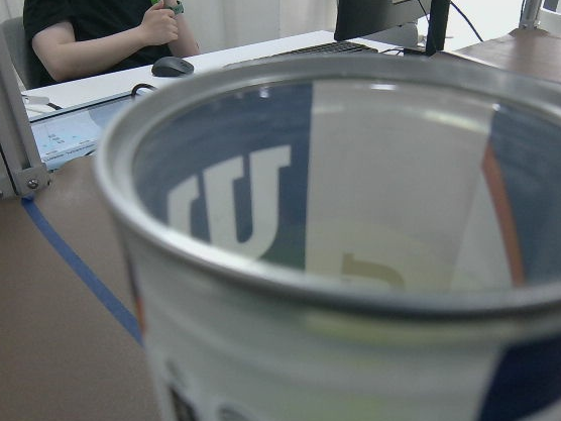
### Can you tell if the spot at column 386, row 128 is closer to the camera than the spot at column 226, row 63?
yes

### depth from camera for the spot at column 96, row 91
106.4 cm

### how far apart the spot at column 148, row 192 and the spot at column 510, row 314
8.7 cm

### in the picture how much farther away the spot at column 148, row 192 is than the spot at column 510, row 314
4.2 cm

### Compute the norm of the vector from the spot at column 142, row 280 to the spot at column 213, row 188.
5.9 cm

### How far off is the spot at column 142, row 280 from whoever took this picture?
9.0 cm

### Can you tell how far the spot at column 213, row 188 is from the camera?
14.6 cm

